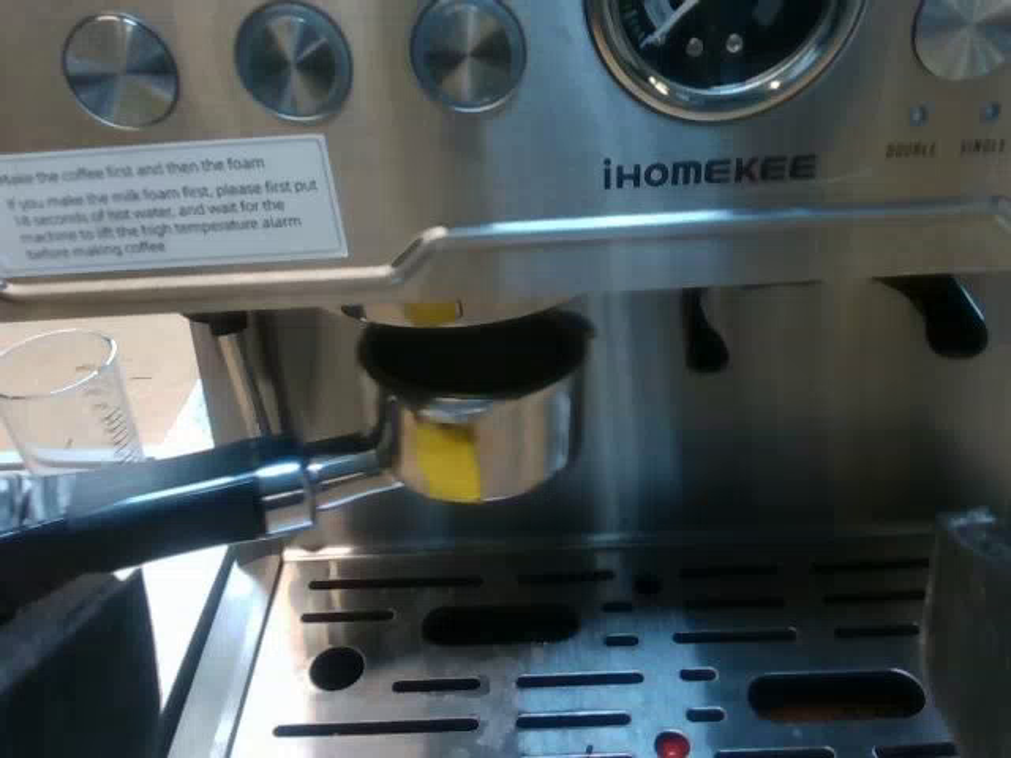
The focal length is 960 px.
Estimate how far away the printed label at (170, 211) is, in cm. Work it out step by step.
True span ≈ 2.4 cm
Edge pixels: (166, 143), (174, 266)
Span in the image = √((174 − 166)² + (266 − 143)²) = 123 px
Depth = focal length × true span / span in the image = 960 × 2.4 / 123 = 18.7 cm
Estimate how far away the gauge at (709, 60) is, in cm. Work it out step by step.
True span ≈ 3.9 cm
Edge pixels: (605, 60), (830, 60)
Span in the image = 830 − 605 = 225 px
Depth = focal length × true span / span in the image = 960 × 3.9 / 225 = 16.6 cm
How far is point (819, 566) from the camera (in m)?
0.359
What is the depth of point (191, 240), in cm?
18.7
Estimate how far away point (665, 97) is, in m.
0.173
